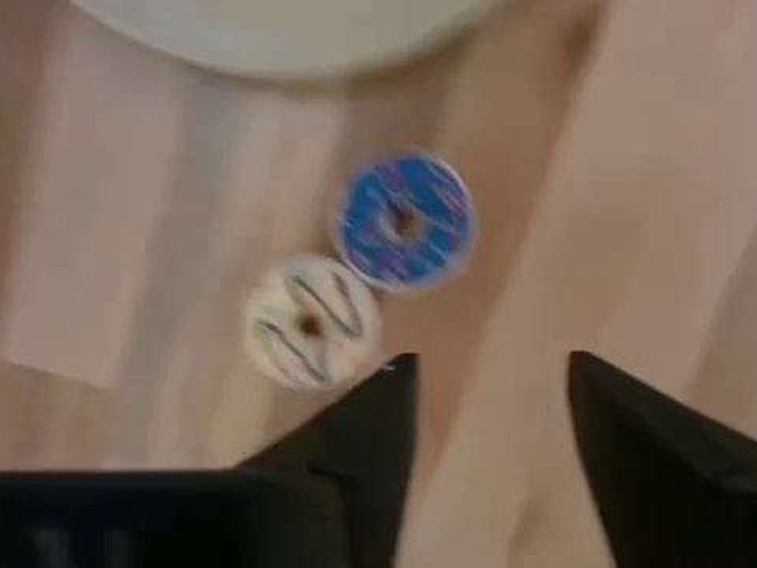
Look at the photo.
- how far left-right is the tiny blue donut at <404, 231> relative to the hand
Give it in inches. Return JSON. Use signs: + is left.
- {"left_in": 1.0}
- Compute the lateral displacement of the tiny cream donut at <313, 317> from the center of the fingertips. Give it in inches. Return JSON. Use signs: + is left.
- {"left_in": 2.5}
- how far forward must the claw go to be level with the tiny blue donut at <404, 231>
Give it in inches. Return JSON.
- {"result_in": 2.9}
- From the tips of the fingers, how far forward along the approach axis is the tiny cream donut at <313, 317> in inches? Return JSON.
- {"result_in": 3.2}
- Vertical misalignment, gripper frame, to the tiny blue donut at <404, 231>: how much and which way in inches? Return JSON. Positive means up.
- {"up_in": 0.6}
